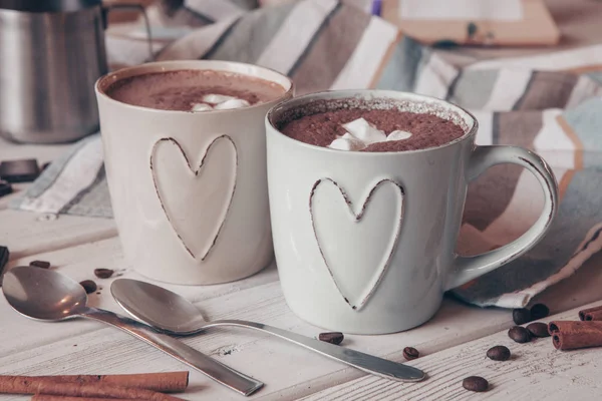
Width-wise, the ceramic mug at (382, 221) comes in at 98 mm.
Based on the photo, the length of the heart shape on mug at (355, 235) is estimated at 52 mm.
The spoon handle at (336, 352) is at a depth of 482 mm.
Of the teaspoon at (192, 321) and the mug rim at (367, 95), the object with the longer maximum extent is the teaspoon.
